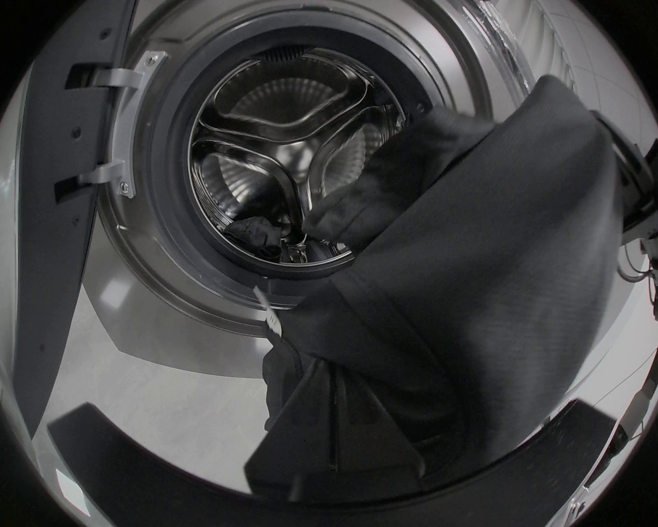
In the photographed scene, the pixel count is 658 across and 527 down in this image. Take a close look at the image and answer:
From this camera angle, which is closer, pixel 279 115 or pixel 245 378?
pixel 279 115

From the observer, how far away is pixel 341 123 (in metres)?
0.348

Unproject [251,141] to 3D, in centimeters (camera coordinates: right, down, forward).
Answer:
(-17.0, -26.8, 32.6)

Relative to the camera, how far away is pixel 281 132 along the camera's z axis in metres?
0.327

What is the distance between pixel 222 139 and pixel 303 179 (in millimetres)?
211

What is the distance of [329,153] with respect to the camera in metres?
0.382

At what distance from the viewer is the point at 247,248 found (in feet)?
0.970

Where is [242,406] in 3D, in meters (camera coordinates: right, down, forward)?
(-0.201, 0.335, 0.321)

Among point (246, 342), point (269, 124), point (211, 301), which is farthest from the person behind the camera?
point (269, 124)

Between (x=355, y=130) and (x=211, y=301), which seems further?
(x=355, y=130)

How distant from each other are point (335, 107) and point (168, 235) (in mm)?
420

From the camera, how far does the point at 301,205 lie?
0.446m

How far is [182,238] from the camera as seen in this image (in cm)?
15.1

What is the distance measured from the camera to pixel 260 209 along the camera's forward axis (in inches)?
18.28

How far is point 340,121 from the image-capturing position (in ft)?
1.132

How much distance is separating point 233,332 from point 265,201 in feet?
1.137

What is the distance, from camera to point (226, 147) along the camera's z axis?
324mm

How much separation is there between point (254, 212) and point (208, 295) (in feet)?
1.076

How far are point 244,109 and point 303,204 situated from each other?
0.266m

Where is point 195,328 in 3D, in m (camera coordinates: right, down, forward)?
(-0.200, 0.098, 0.219)

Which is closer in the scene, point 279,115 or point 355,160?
point 279,115

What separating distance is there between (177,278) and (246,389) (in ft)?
1.149

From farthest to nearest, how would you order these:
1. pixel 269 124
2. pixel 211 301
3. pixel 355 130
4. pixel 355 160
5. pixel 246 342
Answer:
pixel 355 160 → pixel 355 130 → pixel 269 124 → pixel 246 342 → pixel 211 301
